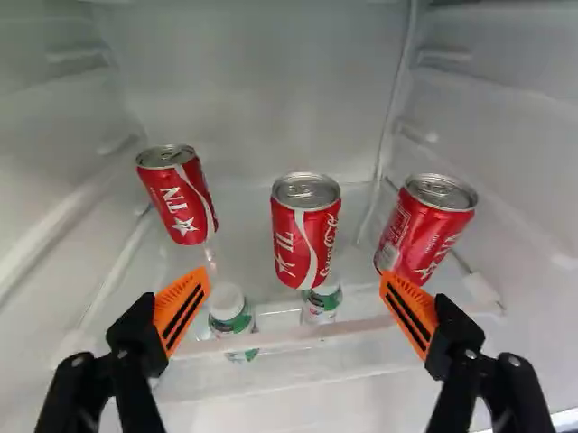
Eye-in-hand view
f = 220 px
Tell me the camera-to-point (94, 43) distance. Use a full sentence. Point (94, 43) is at a depth of 222 mm.
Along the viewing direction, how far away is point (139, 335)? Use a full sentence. Measured from the camera, point (139, 335) is 104 mm away.
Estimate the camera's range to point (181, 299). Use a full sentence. In camera coordinates, point (181, 299) has a depth of 135 mm.
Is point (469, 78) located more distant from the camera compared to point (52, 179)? Yes
